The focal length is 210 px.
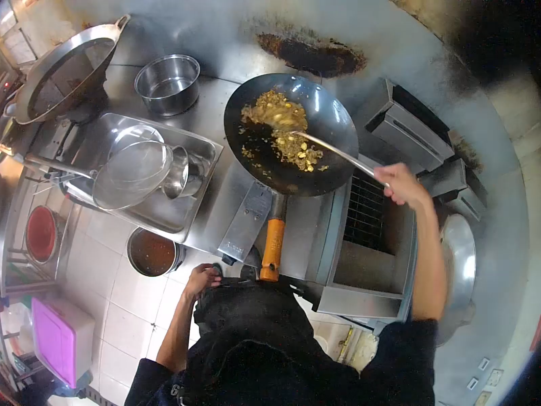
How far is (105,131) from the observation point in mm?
572

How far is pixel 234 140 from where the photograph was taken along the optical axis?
1.716 ft

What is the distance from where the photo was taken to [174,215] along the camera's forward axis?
620 millimetres

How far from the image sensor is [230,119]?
1.661 feet

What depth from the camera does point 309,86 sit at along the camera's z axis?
0.593 metres

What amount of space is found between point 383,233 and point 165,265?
1.131 meters

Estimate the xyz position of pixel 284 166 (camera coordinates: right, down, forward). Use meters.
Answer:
(0.039, -0.104, 0.588)

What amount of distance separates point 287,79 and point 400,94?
15.09 inches

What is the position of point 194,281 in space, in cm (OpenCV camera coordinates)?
(-18.8, 19.9, 47.4)

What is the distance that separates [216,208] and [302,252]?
0.342 m

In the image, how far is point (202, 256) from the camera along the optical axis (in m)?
1.454

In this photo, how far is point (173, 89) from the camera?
706 millimetres

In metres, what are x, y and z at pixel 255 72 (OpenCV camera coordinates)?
(-0.051, -0.516, 0.705)

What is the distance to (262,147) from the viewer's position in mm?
586

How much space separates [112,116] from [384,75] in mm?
1022

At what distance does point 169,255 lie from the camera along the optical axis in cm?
99.3
